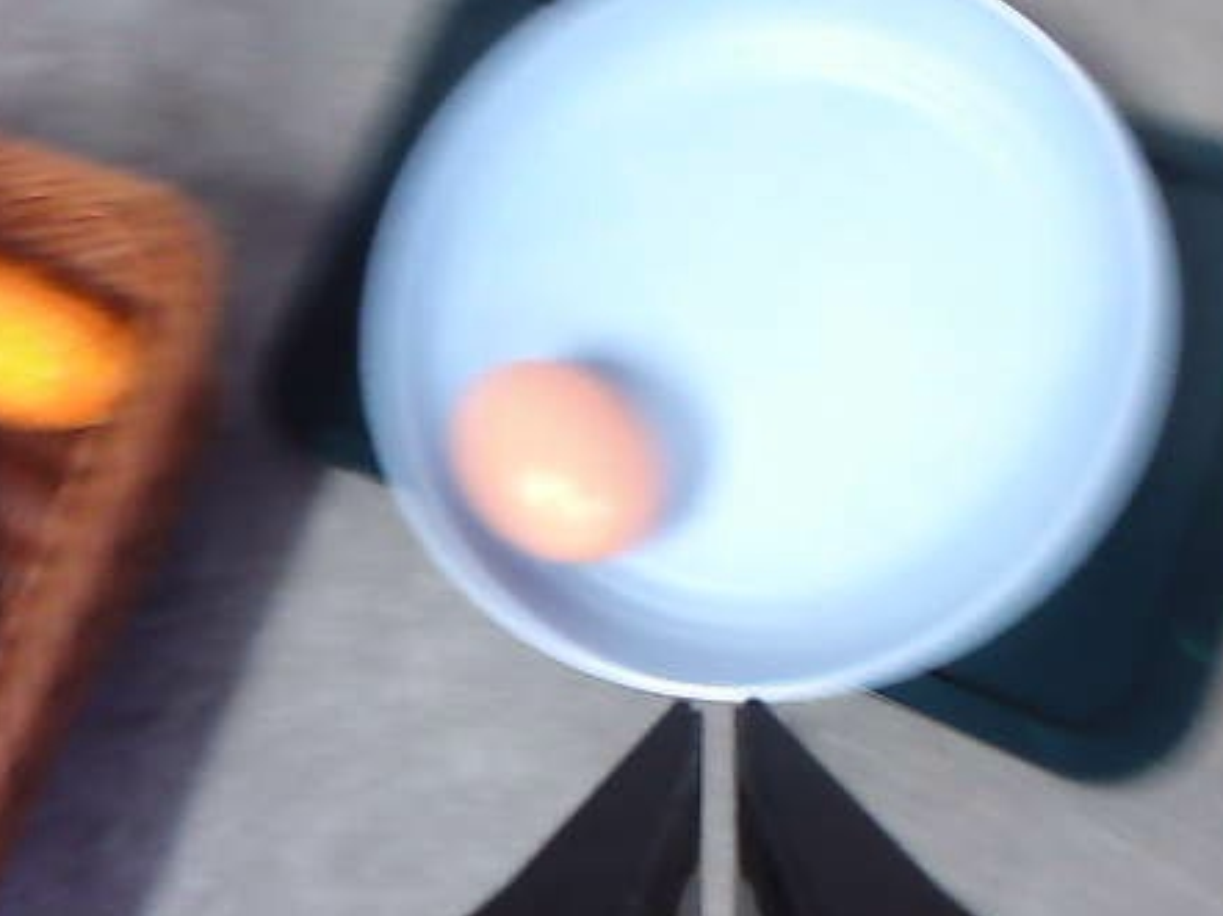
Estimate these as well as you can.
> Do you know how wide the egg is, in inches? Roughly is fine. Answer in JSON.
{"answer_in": 2}
